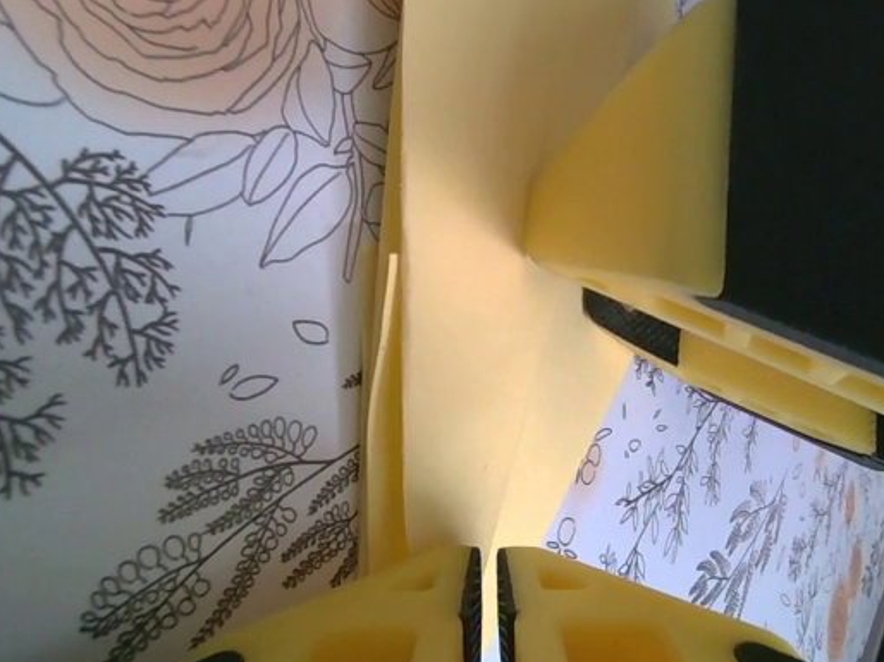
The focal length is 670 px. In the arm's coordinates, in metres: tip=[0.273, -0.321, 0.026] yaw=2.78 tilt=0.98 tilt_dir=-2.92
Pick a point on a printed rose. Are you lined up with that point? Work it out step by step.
Printed rose: pixel (159, 19)
Going straight down, the gripper lands at: (433, 559)
Offset right in the image ≈ -0.041 m
Offset up in the image ≈ 0.067 m
Image right, in the arm's axes = (cos(yaw), sin(yaw)) = (cos(2.78), sin(2.78)) = (-0.935, 0.354)
Image up, in the arm's axes = (-sin(yaw), cos(yaw)) = (-0.354, -0.935)
Move = offset right × image right + offset up × image up = -0.041 × (-0.935, 0.354) + 0.067 × (-0.354, -0.935) = (0.015, -0.077) m
Target = tip + move = (0.273, -0.321) + (0.015, -0.077) = (0.288, -0.398) m
Distance to move = √(0.015² + (-0.077)²) = 0.078 m
Lined up (within 0.02 m)? 0.078 ≥ 0.02, so no
